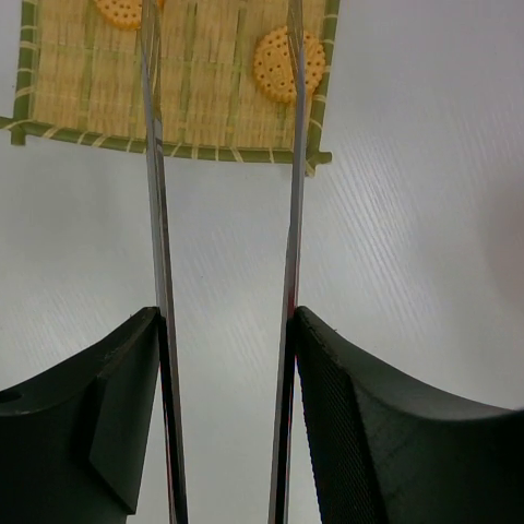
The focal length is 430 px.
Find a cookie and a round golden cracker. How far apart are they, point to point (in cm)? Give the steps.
Cookie: at (120, 15), depth ≈ 27.9 cm
Round golden cracker: at (273, 73), depth ≈ 28.3 cm
Gap in the image plane ≈ 10.8 cm
Depth gap = 28.3 - 27.9 = 0.4 cm
Straight-line distance = √(gap in the image plane² + depth gap²) = √(10.8² + 0.4²) = 10.8 cm
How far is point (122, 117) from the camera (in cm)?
29.7
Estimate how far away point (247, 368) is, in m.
0.336
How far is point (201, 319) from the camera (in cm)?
32.9
